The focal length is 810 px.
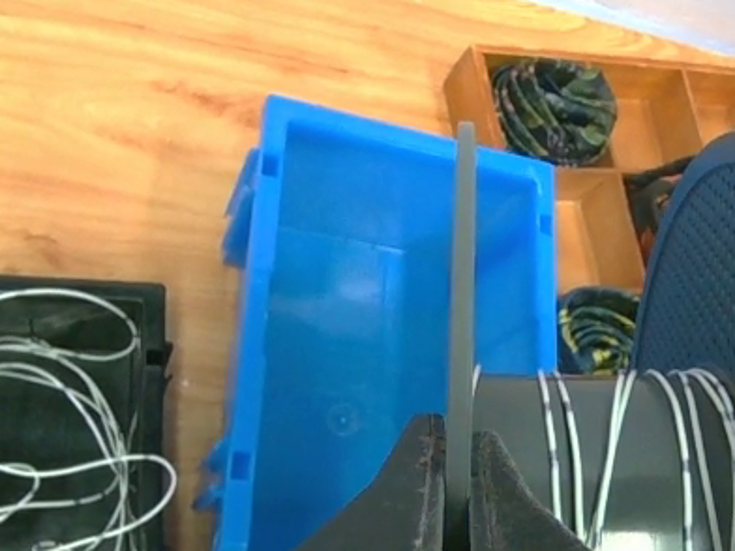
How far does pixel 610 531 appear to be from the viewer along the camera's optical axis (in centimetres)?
15.4

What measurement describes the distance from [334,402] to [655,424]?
1.006 feet

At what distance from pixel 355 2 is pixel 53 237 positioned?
0.257m

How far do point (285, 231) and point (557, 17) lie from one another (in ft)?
0.968

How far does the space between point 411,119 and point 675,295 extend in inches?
14.02

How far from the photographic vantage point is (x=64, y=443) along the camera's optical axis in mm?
406

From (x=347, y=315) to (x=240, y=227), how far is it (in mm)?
99

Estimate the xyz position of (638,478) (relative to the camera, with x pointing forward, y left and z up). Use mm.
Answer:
(159, -56, -42)

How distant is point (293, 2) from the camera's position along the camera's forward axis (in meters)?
0.552

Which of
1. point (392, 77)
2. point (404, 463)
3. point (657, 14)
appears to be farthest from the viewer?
point (657, 14)

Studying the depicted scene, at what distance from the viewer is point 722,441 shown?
16.3 cm

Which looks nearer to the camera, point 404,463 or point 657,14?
point 404,463

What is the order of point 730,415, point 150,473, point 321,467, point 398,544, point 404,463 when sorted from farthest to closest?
point 321,467, point 150,473, point 730,415, point 404,463, point 398,544

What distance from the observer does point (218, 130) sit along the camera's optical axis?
1.648 ft

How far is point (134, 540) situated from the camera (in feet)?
1.127

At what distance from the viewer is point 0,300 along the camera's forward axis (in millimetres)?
363

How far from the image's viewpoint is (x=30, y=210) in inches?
17.76

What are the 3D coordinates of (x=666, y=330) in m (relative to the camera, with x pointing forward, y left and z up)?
(0.220, -0.084, -0.015)

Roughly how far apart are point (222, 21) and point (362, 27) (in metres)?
0.093

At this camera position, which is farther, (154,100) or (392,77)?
(392,77)

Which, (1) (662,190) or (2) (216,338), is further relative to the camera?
(1) (662,190)

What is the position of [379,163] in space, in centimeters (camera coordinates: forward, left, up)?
(41.8, -0.7, 5.6)

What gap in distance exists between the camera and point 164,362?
1.192ft
